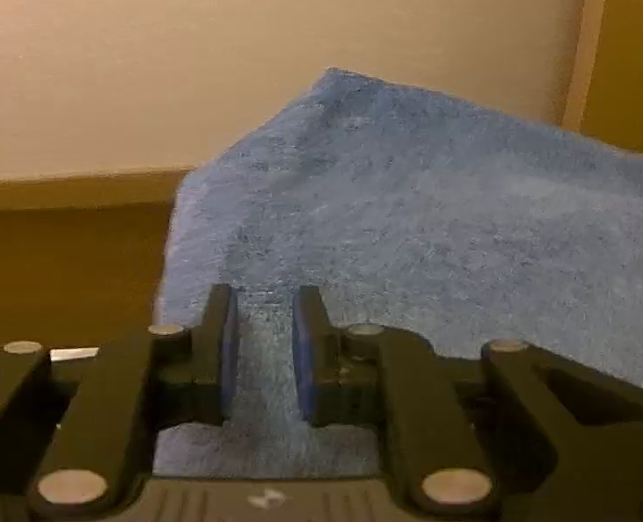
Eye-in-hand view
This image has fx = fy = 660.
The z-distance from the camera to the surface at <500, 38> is 111.6 cm.
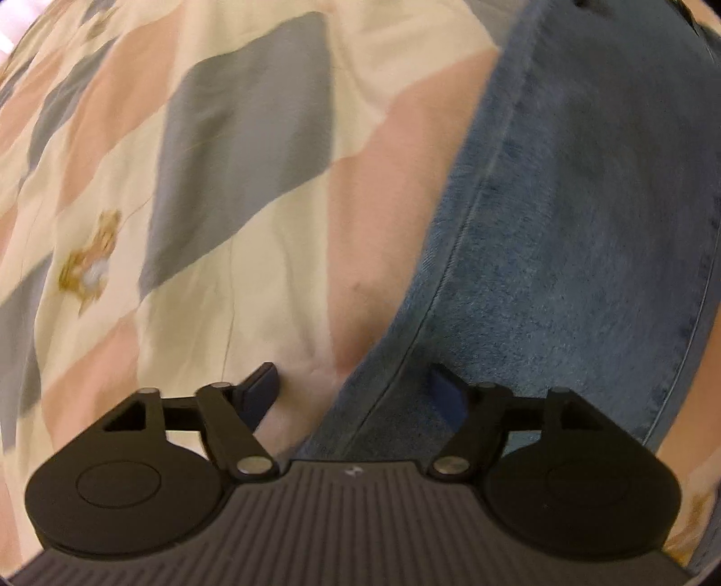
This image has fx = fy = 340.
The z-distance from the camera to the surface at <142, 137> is 16.1 cm.
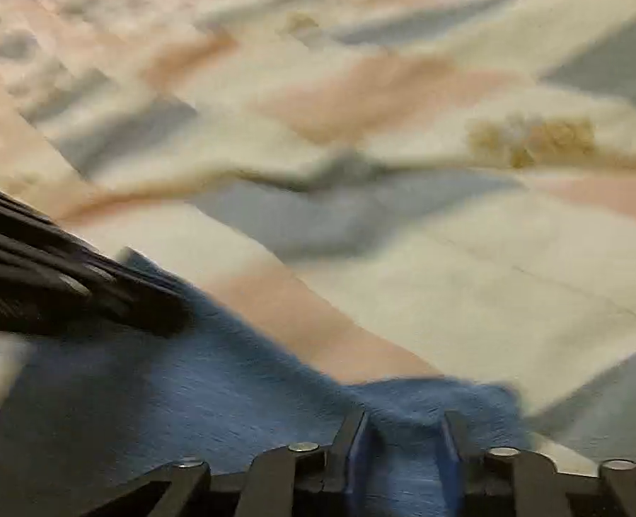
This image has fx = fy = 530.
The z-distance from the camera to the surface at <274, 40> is 58.7 cm.
